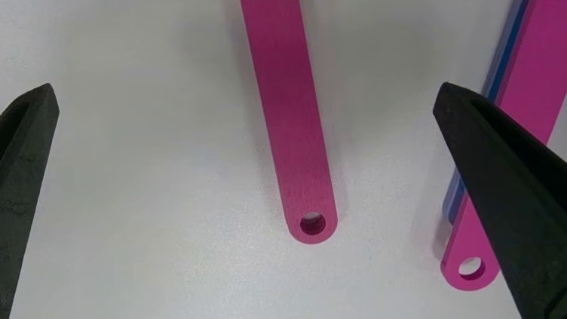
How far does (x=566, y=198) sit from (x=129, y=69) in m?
0.124

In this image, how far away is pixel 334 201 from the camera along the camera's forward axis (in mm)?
177

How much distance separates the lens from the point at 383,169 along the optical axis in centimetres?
18.1

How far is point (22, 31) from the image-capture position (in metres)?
0.147

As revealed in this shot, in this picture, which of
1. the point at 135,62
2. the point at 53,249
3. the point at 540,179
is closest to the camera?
the point at 540,179

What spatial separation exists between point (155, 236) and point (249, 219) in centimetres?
3.6

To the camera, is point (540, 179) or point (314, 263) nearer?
point (540, 179)

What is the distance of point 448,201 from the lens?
18.9 cm

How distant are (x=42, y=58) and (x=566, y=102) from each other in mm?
180

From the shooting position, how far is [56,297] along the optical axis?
0.604 ft

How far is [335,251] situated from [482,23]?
0.095m

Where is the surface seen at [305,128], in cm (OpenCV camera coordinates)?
(0.7, -1.1, 16.6)

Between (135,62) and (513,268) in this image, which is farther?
(135,62)

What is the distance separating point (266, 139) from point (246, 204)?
2.6cm

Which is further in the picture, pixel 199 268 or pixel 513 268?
pixel 199 268

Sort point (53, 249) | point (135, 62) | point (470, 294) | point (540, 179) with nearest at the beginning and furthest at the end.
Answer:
point (540, 179), point (135, 62), point (53, 249), point (470, 294)

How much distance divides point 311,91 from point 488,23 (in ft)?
0.204

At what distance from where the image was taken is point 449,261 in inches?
7.31

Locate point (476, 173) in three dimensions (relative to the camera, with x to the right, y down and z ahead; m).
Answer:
(0.041, 0.003, 0.112)

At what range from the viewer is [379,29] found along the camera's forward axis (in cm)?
16.3

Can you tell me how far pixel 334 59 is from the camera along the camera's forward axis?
164 mm

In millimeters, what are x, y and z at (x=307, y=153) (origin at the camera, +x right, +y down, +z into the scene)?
(7, -2, 169)

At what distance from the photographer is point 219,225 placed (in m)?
0.182
